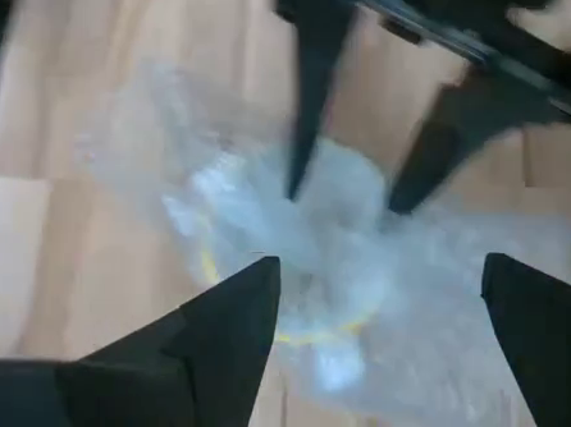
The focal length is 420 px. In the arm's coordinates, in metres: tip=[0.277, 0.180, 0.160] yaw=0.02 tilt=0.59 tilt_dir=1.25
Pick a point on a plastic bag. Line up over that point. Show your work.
Plastic bag: pixel (387, 348)
Going straight down, the gripper lands at: (300, 277)
Offset right in the picture ≈ 0.062 m
Offset up in the picture ≈ -0.047 m
Picture right, in the arm's axes = (cos(yaw), sin(yaw)) = (cos(0.02), sin(0.02)) = (1.000, 0.020)
Picture up, in the arm's axes = (-sin(yaw), cos(yaw)) = (-0.020, 1.000)
Move = offset right × picture right + offset up × picture up = 0.062 × (1.000, 0.020) + (-0.047) × (-0.020, 1.000) = (0.063, -0.046) m
Target = tip + move = (0.277, 0.180) + (0.063, -0.046) = (0.340, 0.134) m
Length of the move = √(0.063² + (-0.046)²) = 0.078 m
Lined up before the move (within 0.02 m)? 0.078 ≥ 0.02, so no
